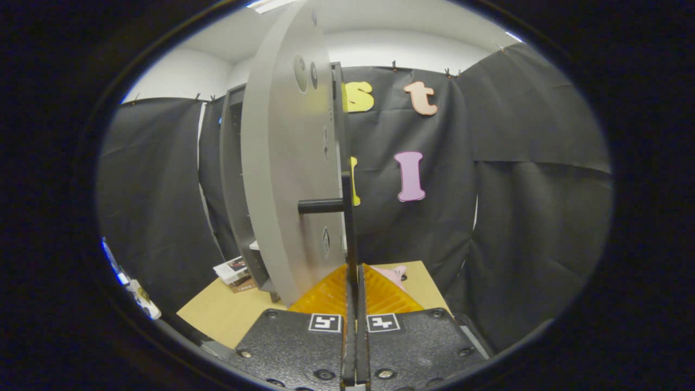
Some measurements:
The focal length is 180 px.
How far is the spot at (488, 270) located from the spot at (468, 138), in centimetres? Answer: 136.9 cm
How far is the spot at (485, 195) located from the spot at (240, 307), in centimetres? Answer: 189.8 cm
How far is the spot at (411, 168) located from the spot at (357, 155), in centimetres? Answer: 47.4 cm
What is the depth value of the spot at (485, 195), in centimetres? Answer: 122.2 cm
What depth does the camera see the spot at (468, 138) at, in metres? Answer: 1.235 m
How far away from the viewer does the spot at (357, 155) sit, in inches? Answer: 58.6 in
